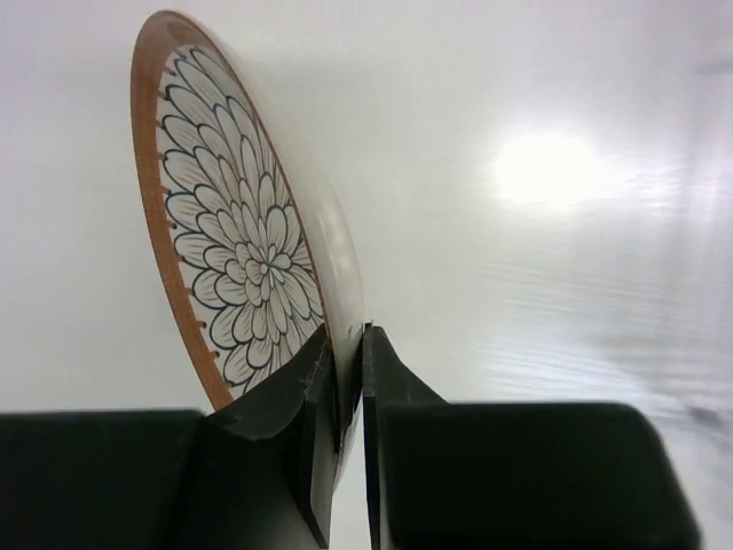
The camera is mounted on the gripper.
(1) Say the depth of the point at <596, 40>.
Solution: 21.9 cm from the camera.
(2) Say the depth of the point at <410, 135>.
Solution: 24.0 cm from the camera.
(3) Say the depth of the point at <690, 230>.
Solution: 23.7 cm from the camera.
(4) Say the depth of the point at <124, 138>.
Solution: 26.4 cm from the camera.
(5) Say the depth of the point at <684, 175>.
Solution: 23.0 cm from the camera.
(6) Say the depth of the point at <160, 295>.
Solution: 28.8 cm from the camera.
